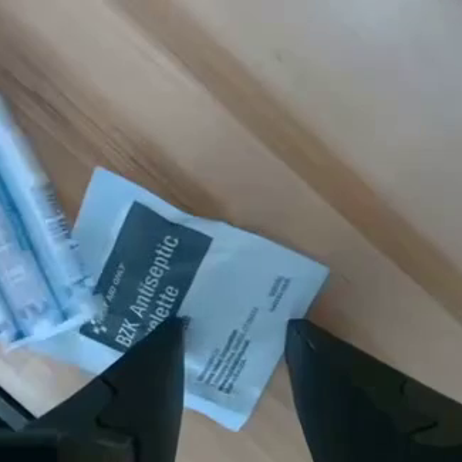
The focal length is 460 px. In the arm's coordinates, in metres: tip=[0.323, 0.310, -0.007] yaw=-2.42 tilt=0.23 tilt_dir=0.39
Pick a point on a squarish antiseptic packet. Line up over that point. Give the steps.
Squarish antiseptic packet: at (194, 320)
Going straight down, the gripper lands at: (242, 338)
Error right in the image: about -0.011 m
Error up in the image: about 0.006 m
Image right, in the arm's axes = (cos(yaw), sin(yaw)) = (cos(-2.42), sin(-2.42)) = (-0.751, -0.661)
Image up, in the arm's axes = (-sin(yaw), cos(yaw)) = (0.661, -0.751)
Move = error right * image right + error up * image up = -0.011 * (-0.751, -0.661) + 0.006 * (0.661, -0.751) = (0.012, 0.003) m
Goal = tip + move = (0.323, 0.310) + (0.012, 0.003) = (0.335, 0.313) m
Distance to move = sqrt(0.012^2 + 0.003^2) = 0.012 m
Lined up to begin with (within 0.02 m)? 0.012 < 0.02, so yes
